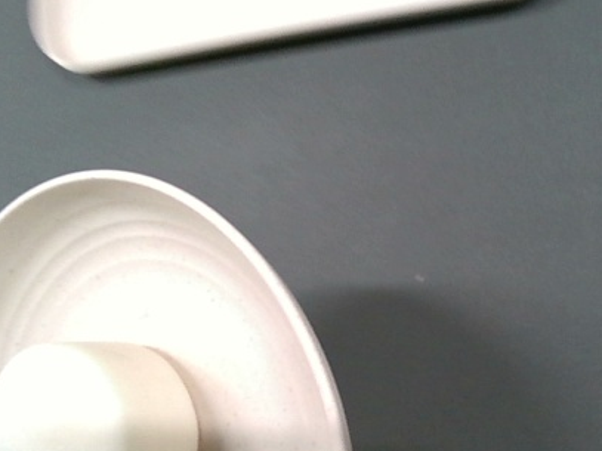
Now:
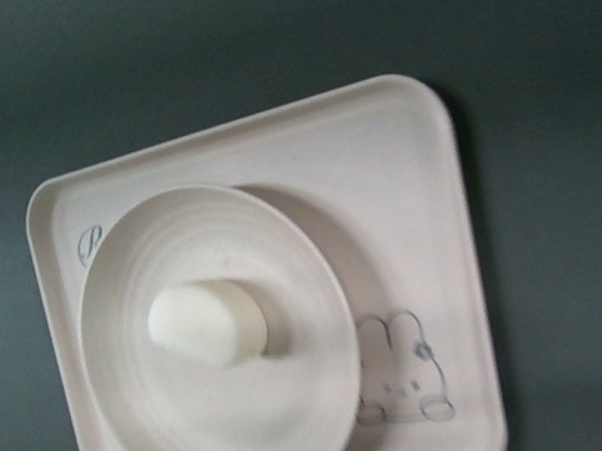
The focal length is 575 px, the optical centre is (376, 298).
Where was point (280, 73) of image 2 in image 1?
out of view
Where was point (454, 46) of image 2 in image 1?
out of view
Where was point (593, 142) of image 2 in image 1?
out of view
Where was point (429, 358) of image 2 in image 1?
out of view
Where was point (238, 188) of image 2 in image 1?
out of view
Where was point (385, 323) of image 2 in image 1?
out of view
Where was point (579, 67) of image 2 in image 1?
out of view
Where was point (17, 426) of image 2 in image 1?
out of view
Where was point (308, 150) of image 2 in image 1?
out of view
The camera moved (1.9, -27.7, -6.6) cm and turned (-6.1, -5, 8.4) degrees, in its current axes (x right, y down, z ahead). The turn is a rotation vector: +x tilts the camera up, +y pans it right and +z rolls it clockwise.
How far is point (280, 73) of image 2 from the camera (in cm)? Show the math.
Same point in image 1: out of view, so can't triangulate
Estimated depth ≈ 31.7 cm
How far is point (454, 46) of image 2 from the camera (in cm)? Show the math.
Same point in image 1: out of view, so can't triangulate
Estimated depth ≈ 28.4 cm
